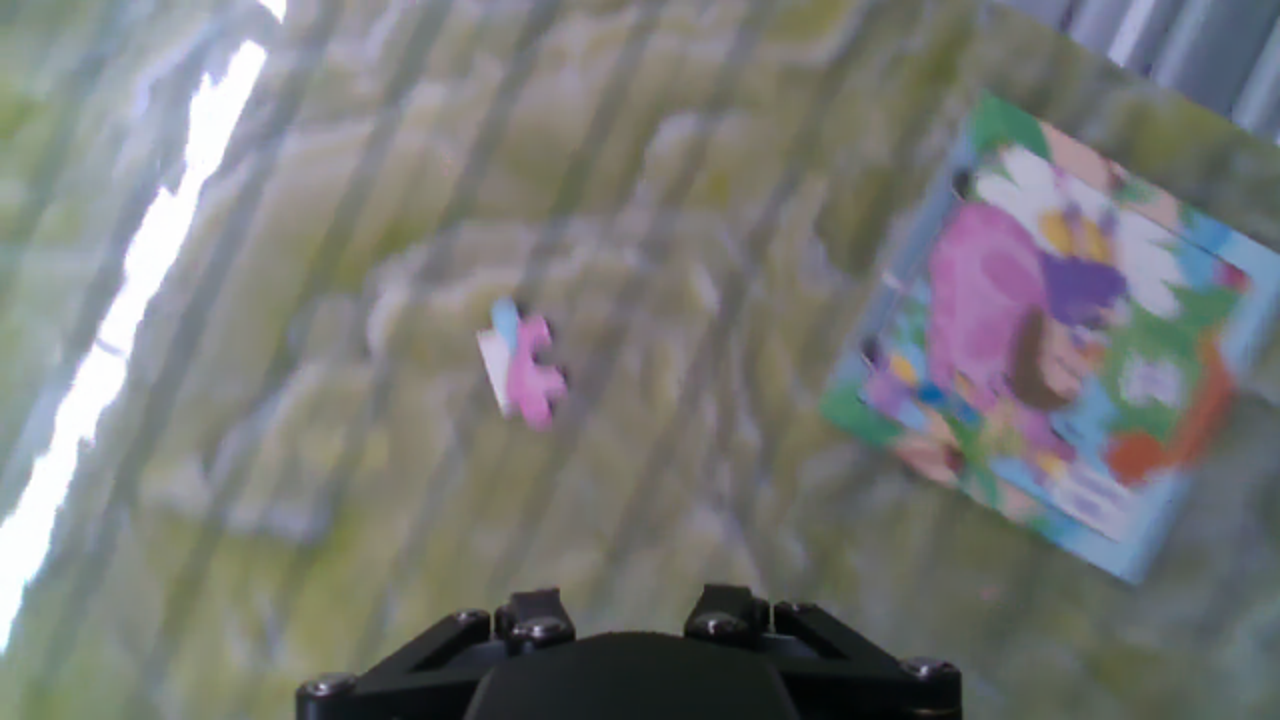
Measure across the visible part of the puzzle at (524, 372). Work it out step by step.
Real size ≈ 5.6 cm
Endpoints: (503, 301), (542, 429)
Size in pixels = √((542 − 503)² + (429 − 301)²) = 134 px
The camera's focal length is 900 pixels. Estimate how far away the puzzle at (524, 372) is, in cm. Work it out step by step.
Depth = focal length × real size / size in pixels = 900 × 5.6 / 134 = 37.6 cm
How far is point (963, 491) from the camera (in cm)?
37.9
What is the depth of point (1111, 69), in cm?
37.6
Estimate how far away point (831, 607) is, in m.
0.385
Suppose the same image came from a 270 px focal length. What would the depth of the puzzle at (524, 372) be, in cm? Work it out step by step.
Depth = focal length × real size / size in pixels = 270 × 5.6 / 134 = 11.3 cm
